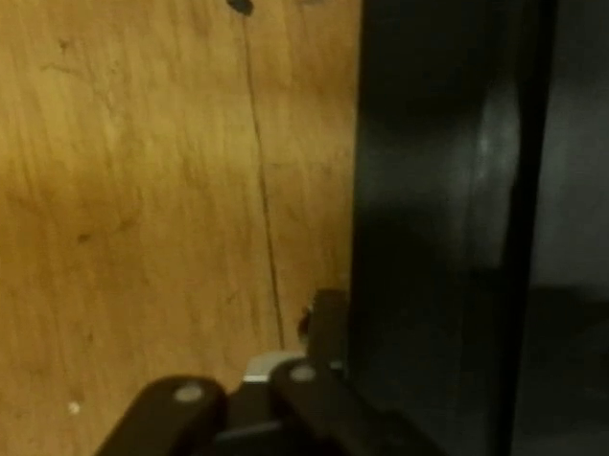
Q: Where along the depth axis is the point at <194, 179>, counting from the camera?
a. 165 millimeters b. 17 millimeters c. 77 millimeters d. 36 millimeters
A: a
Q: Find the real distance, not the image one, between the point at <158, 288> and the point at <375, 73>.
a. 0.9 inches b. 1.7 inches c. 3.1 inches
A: c
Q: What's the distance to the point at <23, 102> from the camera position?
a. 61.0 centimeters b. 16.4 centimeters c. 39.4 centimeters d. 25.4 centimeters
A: b
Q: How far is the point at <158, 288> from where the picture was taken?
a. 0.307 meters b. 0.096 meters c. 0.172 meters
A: c
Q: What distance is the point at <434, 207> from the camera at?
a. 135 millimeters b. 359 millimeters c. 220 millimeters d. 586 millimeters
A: a
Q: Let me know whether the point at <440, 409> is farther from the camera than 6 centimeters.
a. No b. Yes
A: b
